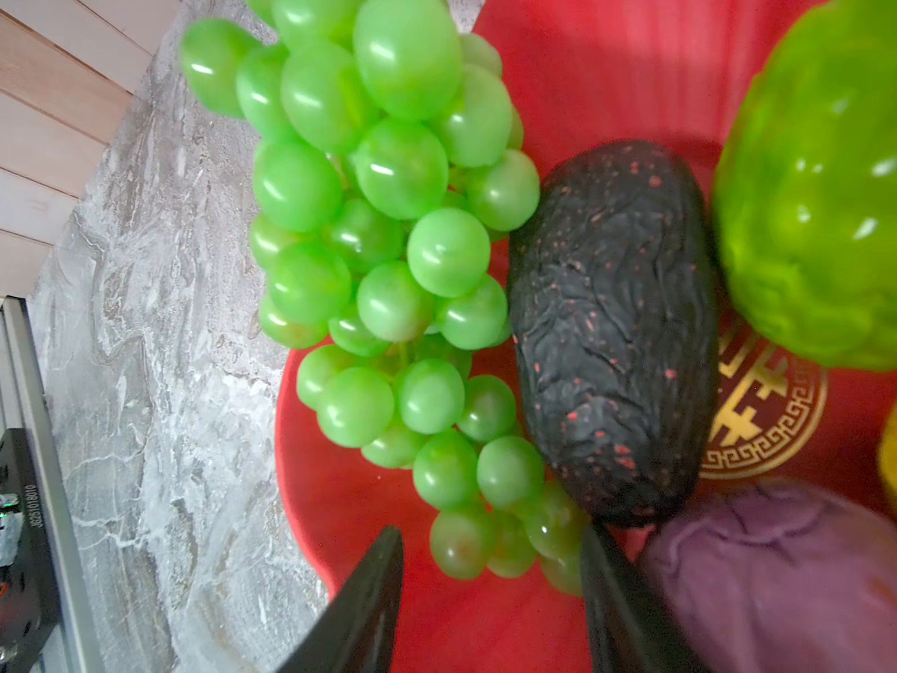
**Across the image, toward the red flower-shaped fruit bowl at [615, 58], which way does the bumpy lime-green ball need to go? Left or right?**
left

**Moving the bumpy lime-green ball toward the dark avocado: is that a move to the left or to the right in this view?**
left

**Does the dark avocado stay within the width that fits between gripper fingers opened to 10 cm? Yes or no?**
yes

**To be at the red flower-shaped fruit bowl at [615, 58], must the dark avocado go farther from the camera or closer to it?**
farther

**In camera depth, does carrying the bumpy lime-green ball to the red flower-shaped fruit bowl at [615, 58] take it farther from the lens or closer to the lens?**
farther

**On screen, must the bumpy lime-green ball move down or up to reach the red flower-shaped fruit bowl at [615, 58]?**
up

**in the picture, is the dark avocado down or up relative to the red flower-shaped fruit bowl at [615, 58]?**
down

